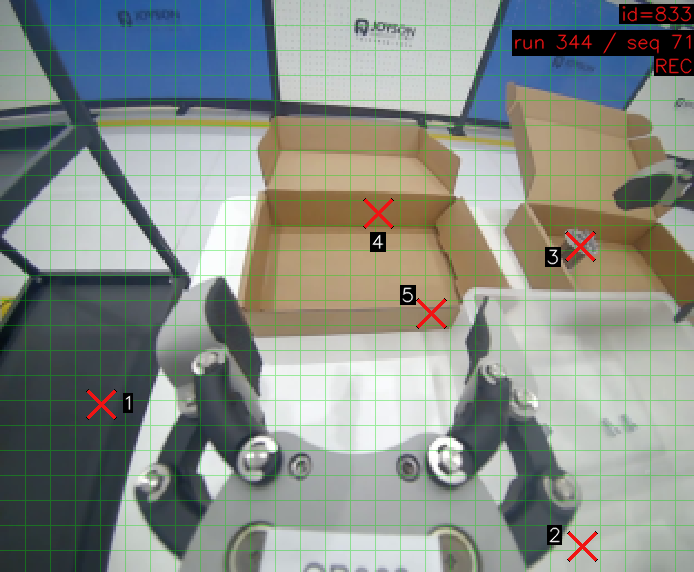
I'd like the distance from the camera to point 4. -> That's 44 cm.
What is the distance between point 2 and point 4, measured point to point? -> approx 48 cm
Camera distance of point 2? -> Depth: 22 cm.
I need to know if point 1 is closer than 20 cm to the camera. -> no
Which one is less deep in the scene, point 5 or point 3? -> Point 5.
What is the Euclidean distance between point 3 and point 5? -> Close to 31 cm.
